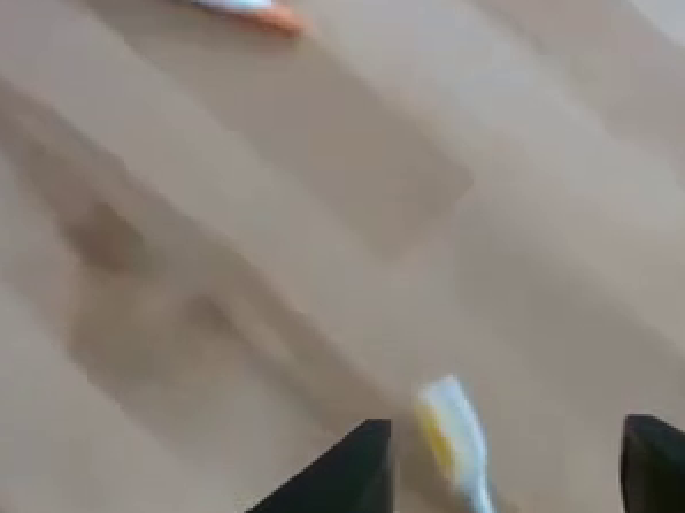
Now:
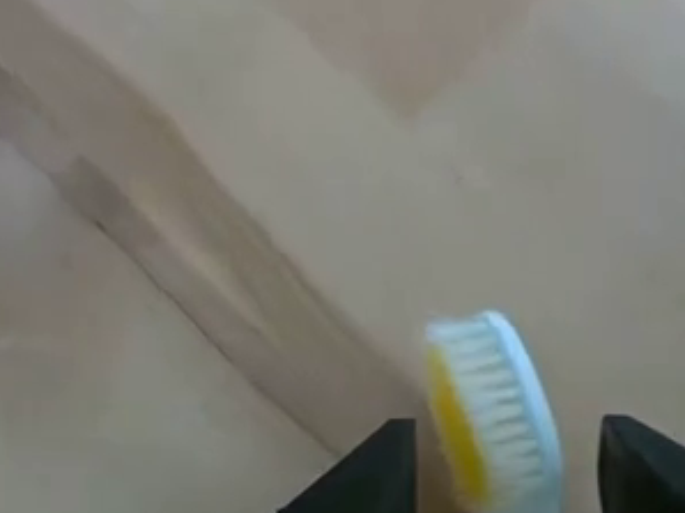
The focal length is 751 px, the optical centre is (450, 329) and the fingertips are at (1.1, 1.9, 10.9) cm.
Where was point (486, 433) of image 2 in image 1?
[450, 436]
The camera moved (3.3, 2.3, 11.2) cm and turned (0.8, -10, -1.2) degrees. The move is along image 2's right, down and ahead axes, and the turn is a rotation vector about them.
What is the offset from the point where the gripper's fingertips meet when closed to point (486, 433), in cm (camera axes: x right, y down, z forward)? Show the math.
Match in image 1: (450, 436)
Lens distortion: small
With the camera's turn undone = (450, 436) rotated by (-0.8, 10, 1.2) degrees = (580, 450)
Shift in x = 580 - 486 = 94 px
Pixels from centre = 580 - 450 = 130 px
Depth = (focal length * move right - pixels from centre * move ahead) / shift = (751 * 3.3 - 130 * 11.2) / 94 = (2478.3 - 1456) / 94 = 1022.3 / 94 = 10.9 cm
Right of the camera = (x - centre x) * depth / focal length = (486 - 450) * 10.9 / 751 = 0.5 cm
Down from the camera = (y - centre y) * depth / focal length = (433 - 329) * 10.9 / 751 = 1.5 cm
From the fingertips = (right, down, depth) - fingertips = (0.5, 1.5, 10.9) - (1.1, 1.9, 10.9) = (-0.6, -0.4, 0.0) cm
Between the fingers? yes
